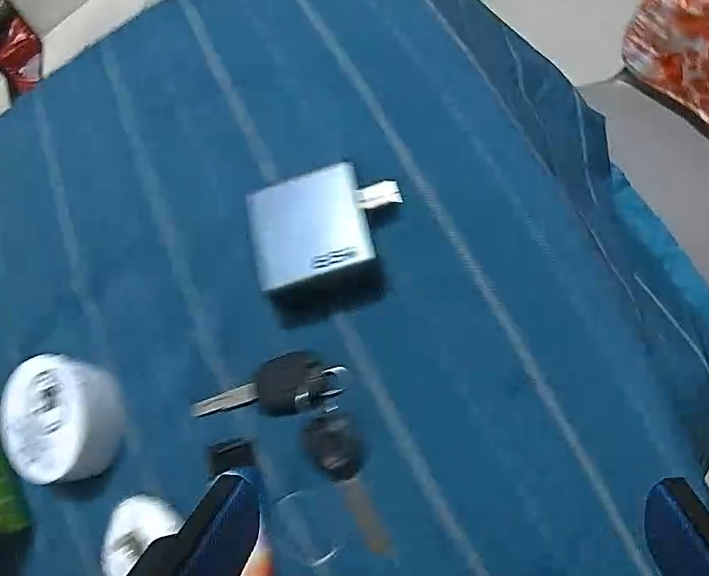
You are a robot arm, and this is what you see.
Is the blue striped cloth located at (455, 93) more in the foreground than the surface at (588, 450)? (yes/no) No
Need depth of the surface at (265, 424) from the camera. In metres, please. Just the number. 0.255
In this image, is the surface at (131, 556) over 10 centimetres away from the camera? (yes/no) Yes
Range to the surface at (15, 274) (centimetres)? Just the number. 31.6
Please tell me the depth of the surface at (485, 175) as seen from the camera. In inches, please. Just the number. 10.3
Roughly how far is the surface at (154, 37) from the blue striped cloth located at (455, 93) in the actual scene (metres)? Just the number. 0.224
